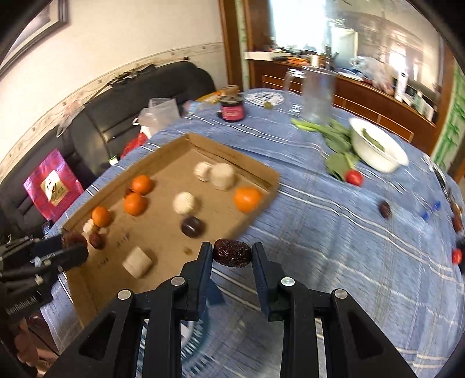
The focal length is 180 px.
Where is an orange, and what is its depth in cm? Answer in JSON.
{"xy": [247, 197], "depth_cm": 21.2}
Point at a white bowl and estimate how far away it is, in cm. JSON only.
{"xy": [360, 146], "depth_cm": 26.0}
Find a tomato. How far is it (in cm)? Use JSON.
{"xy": [354, 177], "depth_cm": 23.0}
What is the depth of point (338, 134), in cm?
32.3
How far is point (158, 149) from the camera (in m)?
0.29
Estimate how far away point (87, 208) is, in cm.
23.0
